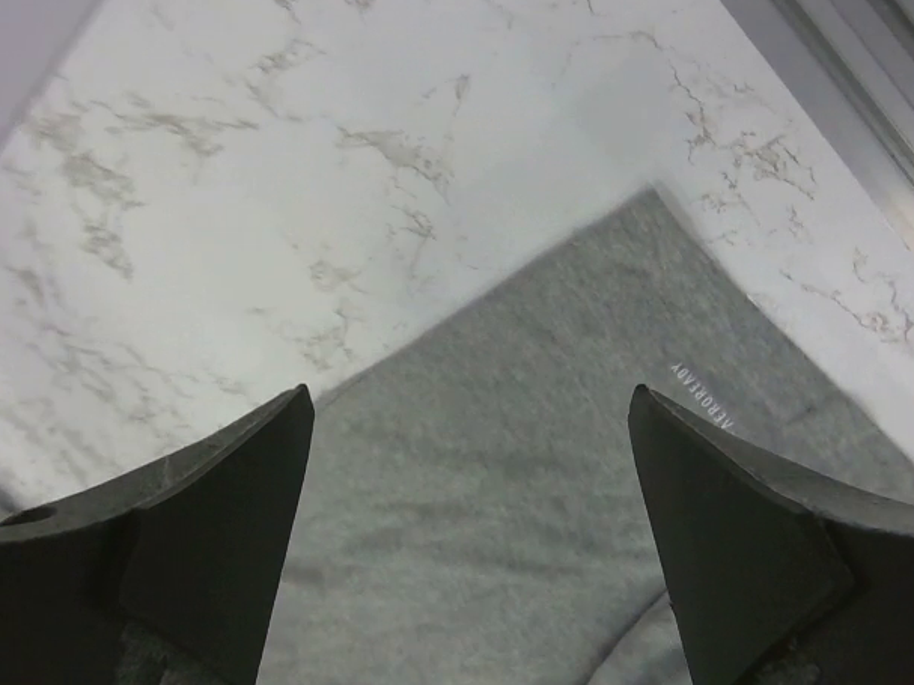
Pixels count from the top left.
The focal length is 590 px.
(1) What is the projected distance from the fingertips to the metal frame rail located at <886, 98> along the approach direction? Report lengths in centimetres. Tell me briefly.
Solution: 15.0 cm or so.
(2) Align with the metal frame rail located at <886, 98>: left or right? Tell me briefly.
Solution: Pretty sure it's right.
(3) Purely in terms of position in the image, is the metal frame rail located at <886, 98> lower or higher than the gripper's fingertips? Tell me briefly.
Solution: The metal frame rail located at <886, 98> is higher in the image.
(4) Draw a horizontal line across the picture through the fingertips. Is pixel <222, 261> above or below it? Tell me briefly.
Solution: In the picture, pixel <222, 261> is above the fingertips.
